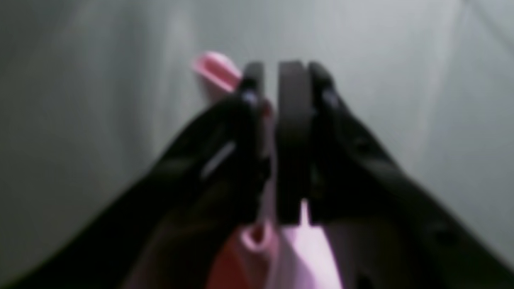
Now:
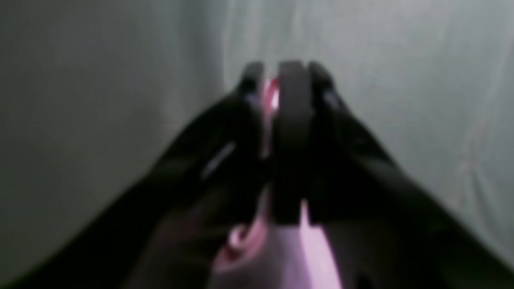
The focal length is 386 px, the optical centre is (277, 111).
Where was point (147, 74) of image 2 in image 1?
[80, 167]
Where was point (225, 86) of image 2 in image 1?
hidden
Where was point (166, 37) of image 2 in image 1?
[99, 128]
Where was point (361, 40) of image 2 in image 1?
hidden
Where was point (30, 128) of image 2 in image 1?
out of view
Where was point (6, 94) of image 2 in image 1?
out of view
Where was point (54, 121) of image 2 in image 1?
out of view
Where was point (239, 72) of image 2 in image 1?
hidden
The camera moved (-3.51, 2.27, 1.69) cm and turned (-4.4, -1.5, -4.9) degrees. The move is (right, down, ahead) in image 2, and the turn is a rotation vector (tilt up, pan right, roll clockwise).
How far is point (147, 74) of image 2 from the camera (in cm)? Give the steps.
Same point in image 1: (80, 167)
Lens distortion: small
Corrected for the turn = (80, 167) rotated by (4.4, 1.5, 4.9) degrees = (91, 120)
Shift in x = 91 - 147 = -56 px
Pixels from centre = 91 - 277 = -186 px
Depth = (focal length * move right - pixels from centre * move ahead) / shift = (386 * (-3.51) - (-186) * 1.69) / (-56) = (-1354.86 - (-314.34)) / (-56) = -1040.52 / (-56) = 18.6 cm
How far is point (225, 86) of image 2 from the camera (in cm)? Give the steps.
Same point in image 1: hidden, so can't triangulate
Depth by eye ≈ 19.6 cm
